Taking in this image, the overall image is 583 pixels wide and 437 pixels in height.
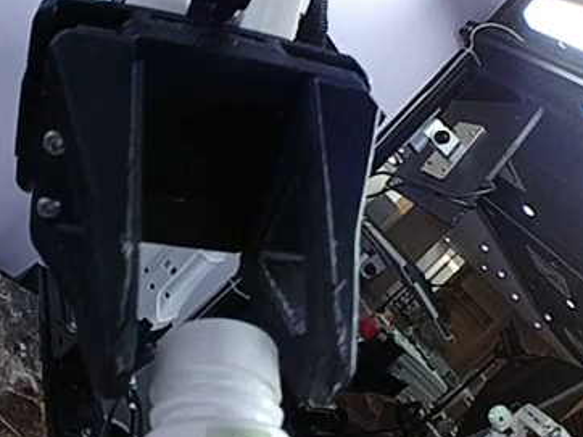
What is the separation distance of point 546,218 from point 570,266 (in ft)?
1.891

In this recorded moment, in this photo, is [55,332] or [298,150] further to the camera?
[55,332]

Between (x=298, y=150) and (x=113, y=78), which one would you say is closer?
(x=113, y=78)

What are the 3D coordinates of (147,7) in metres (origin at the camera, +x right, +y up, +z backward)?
(-0.040, 0.060, -0.145)

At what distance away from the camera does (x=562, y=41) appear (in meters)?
0.663

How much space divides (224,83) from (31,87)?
0.176 ft

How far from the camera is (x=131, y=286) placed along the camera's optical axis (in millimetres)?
99

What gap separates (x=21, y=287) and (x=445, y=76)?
72.2cm

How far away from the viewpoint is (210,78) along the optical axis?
140 millimetres

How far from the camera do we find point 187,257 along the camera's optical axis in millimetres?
532

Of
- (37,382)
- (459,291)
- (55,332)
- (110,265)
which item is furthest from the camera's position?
(459,291)

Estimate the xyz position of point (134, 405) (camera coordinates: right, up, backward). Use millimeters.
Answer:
(-193, -238, -652)

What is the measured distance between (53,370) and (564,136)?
180.55 inches

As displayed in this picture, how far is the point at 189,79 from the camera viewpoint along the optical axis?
0.139 metres

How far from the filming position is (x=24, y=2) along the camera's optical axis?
571 millimetres

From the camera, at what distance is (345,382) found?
10.9 cm

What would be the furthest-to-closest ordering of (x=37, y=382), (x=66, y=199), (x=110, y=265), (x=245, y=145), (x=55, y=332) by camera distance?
(x=55, y=332), (x=37, y=382), (x=245, y=145), (x=66, y=199), (x=110, y=265)

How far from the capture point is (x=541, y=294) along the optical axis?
219.71 inches

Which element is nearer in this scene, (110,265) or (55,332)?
(110,265)

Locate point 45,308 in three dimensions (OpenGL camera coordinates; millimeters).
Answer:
(-328, -124, -686)

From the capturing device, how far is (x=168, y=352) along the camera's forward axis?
10.2cm

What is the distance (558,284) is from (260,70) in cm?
607.6

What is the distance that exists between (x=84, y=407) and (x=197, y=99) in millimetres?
539
